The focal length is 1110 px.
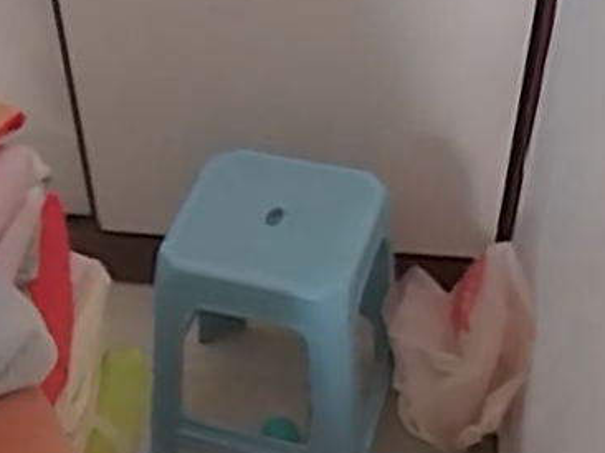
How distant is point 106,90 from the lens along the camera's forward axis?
1976 millimetres

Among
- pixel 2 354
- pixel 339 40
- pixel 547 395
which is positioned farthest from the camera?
pixel 339 40

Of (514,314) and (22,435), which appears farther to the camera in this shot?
(514,314)

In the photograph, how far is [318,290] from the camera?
1530 millimetres

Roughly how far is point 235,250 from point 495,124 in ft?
1.781

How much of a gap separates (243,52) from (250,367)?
1.839ft

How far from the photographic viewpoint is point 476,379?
1683 mm

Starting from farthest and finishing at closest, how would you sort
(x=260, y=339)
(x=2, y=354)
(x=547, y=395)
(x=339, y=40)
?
(x=260, y=339), (x=339, y=40), (x=547, y=395), (x=2, y=354)

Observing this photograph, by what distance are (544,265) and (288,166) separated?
40.8 cm

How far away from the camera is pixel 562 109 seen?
1.410 meters

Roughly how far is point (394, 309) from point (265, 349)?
0.361m

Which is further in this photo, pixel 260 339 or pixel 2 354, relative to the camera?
pixel 260 339

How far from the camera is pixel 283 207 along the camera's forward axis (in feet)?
5.449

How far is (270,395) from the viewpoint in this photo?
1984 mm

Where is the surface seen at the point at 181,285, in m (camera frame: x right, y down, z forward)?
(-0.172, 0.083, 1.580)

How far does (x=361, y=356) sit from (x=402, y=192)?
0.297 meters

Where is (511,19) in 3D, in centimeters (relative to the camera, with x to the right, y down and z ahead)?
(30.7, -30.7, 175.4)

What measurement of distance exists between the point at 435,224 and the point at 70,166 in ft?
2.180

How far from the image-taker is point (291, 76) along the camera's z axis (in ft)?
6.324

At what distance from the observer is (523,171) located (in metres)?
1.587

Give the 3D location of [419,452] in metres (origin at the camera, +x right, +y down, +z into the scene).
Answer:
(0.183, 0.355, 1.770)

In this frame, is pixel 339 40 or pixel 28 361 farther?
pixel 339 40

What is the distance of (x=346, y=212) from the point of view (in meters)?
1.665
